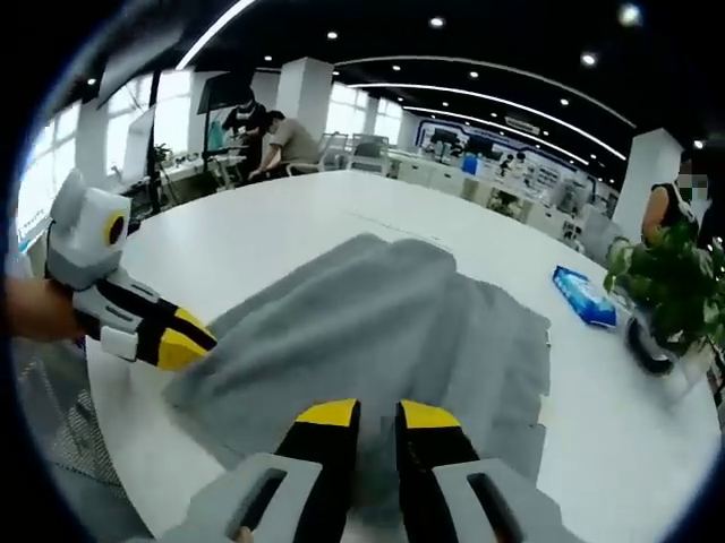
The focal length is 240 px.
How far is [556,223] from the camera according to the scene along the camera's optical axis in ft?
6.038

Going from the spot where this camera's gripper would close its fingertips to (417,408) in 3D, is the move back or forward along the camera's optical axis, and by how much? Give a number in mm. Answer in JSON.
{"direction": "back", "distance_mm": 31}

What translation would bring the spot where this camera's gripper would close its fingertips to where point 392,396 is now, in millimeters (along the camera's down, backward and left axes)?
(26, -41, -4)

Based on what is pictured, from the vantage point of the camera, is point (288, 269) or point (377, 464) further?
point (288, 269)

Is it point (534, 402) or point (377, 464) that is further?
point (534, 402)

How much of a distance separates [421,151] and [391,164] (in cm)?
292.1

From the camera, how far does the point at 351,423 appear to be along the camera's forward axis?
0.085m

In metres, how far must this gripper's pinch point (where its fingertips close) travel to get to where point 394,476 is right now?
0.067

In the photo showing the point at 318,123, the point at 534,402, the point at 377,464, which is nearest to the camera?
the point at 377,464

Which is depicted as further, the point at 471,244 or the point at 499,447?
the point at 471,244

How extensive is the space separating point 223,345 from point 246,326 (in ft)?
0.101

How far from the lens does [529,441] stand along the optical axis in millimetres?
140

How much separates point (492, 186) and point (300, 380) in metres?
2.822

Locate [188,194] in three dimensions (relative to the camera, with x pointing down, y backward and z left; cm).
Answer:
(-77.8, -141.0, 149.9)

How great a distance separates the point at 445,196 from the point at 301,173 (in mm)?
1325

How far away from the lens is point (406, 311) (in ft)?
0.809

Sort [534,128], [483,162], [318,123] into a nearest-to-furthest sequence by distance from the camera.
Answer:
1. [483,162]
2. [318,123]
3. [534,128]

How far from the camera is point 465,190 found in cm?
233.1

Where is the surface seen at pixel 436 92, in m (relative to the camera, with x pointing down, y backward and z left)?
(-4.303, -3.756, -1.401)

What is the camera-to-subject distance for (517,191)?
224.0 centimetres

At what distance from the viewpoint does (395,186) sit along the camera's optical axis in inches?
35.64

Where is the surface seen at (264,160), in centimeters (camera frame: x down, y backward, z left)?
(-111.0, -168.6, 92.6)

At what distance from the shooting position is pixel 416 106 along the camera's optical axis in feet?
16.221

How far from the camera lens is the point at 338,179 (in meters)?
0.886

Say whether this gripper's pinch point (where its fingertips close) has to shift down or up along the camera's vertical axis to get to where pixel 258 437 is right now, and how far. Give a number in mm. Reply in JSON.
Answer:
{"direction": "down", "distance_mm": 44}

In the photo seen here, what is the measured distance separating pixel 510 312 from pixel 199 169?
2.162 meters

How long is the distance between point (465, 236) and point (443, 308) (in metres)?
0.331
